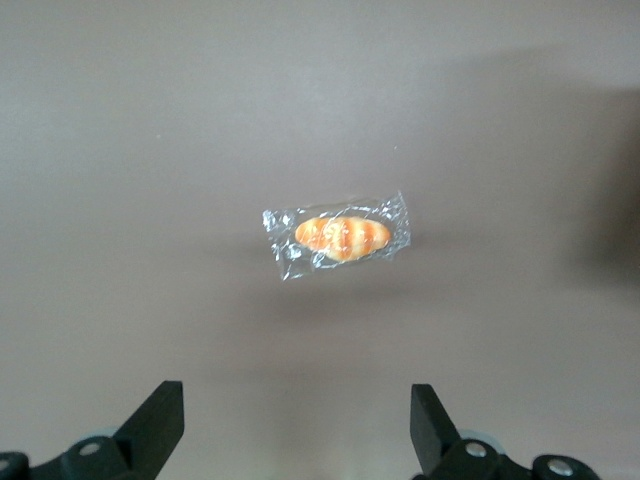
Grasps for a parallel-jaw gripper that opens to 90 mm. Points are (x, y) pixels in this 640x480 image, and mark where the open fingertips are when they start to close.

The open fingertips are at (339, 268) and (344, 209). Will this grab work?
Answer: Yes

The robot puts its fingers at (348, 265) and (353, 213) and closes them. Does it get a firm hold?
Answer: Yes

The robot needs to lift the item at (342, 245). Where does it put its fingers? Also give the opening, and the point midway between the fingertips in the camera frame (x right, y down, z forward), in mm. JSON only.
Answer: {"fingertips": [[341, 269], [347, 209]], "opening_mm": 87, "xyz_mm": [31, -8, 560]}

